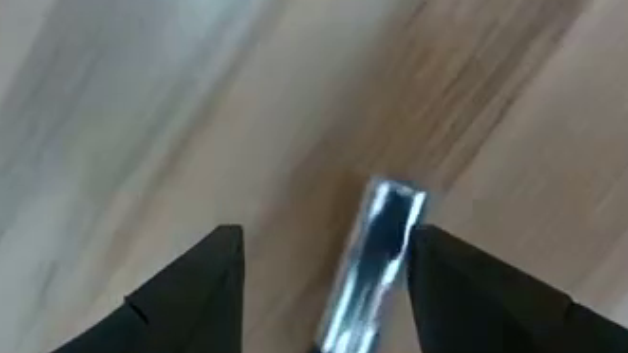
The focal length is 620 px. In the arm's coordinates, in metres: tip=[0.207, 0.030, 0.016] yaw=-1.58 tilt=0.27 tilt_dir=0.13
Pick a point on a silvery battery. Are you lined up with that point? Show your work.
Silvery battery: pixel (361, 293)
Going straight down, the gripper lands at: (318, 236)
Error right in the picture ≈ 0.008 m
Error up in the picture ≈ -0.010 m
Picture right, in the arm's axes = (cos(yaw), sin(yaw)) = (cos(-1.58), sin(-1.58)) = (-0.009, -1.000)
Picture up, in the arm's axes = (-sin(yaw), cos(yaw)) = (1.000, -0.009)
Move = error right × picture right + error up × picture up = 0.008 × (-0.009, -1.000) + (-0.010) × (1.000, -0.009) = (-0.010, -0.008) m
Target = tip + move = (0.207, 0.030) + (-0.010, -0.008) = (0.197, 0.022) m
Distance to move = √((-0.010)² + (-0.008)²) = 0.013 m
Lined up (within 0.02 m)? 0.013 < 0.02, so yes
